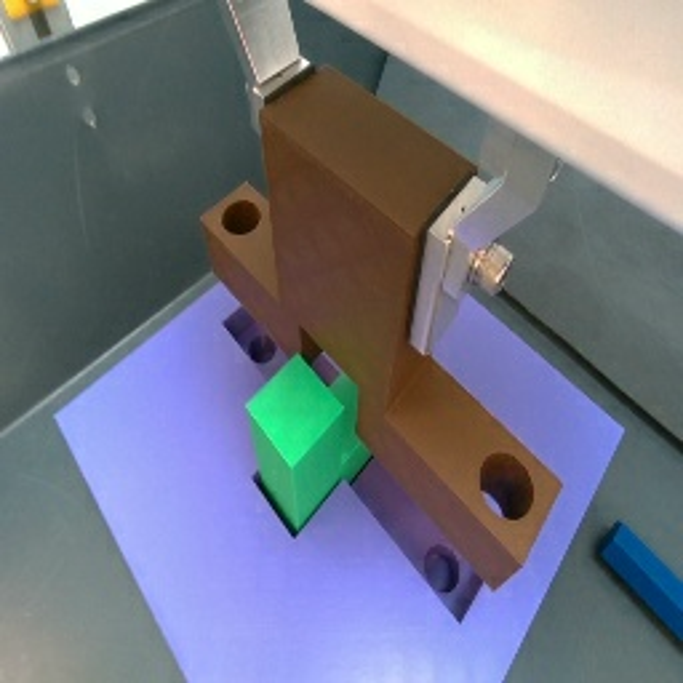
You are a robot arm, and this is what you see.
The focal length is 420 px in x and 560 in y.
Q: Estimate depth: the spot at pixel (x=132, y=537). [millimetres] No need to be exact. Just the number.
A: 201
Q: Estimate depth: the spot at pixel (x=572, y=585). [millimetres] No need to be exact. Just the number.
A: 249
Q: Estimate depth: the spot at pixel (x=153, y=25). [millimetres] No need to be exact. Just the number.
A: 272
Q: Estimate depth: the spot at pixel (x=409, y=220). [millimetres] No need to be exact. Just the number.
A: 104
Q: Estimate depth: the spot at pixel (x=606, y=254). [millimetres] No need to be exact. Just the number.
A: 309
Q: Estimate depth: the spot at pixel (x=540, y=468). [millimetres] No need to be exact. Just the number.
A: 150
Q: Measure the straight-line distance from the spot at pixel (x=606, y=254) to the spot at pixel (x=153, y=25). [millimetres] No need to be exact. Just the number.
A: 343
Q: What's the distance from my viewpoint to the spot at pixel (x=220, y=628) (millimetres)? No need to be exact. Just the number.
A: 184
